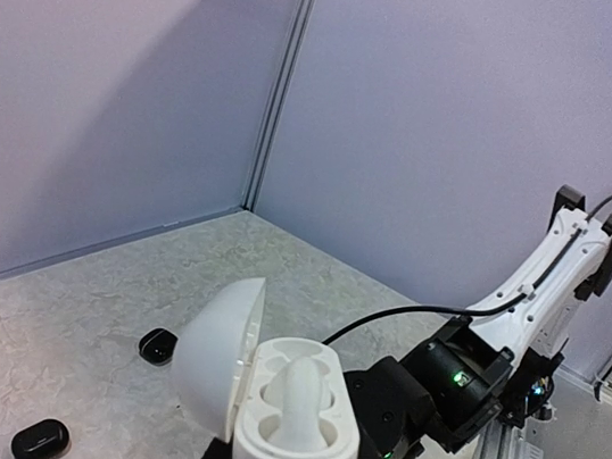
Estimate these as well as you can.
What's the additional depth of the surface at <440, 159> compared with the case at <295, 445> (metres)? Digits only. 0.748
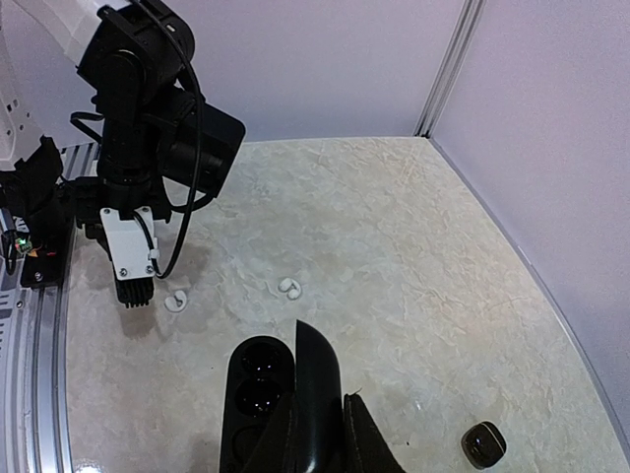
What's the additional depth of the surface at <493, 214> compared with the black charging case at <258, 384> (metres)? Digits only. 0.511
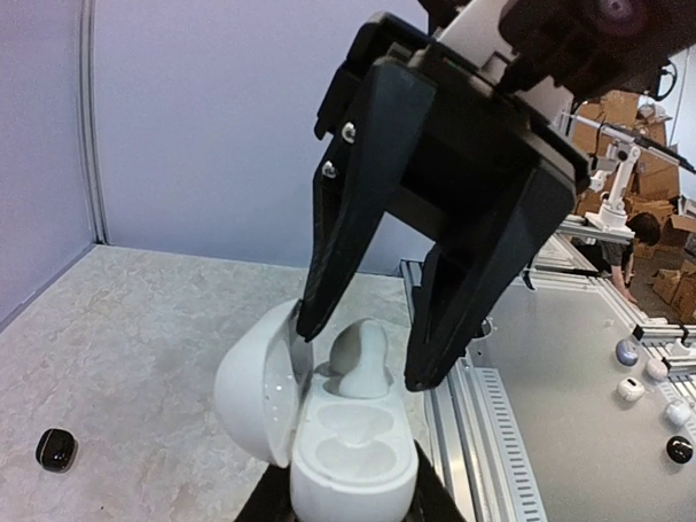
What's the additional depth of the surface at <586, 129> compared with the white earbud at <357, 356> (metres)? Digits only. 0.669
